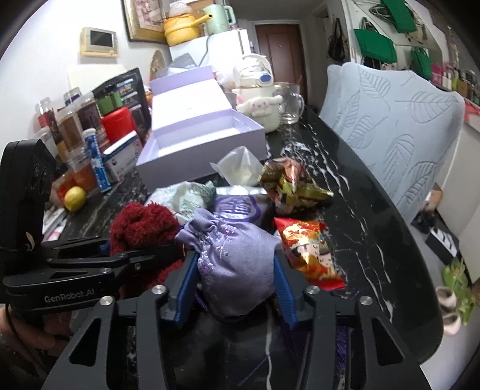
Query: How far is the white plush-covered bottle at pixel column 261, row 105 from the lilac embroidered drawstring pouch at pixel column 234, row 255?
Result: 341 millimetres
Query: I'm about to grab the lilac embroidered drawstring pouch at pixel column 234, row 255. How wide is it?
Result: 52 millimetres
